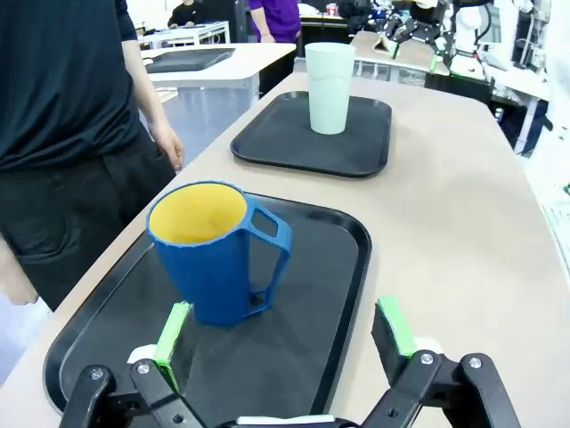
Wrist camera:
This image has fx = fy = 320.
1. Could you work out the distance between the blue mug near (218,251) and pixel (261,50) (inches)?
51.4
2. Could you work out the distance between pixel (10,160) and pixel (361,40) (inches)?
86.7
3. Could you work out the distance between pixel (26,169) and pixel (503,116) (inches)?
119.4
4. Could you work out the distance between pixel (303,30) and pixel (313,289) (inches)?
172.9
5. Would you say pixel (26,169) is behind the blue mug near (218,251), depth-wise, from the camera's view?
yes
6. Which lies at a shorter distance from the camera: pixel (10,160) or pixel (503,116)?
pixel (10,160)
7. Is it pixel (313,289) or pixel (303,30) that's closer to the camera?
pixel (313,289)
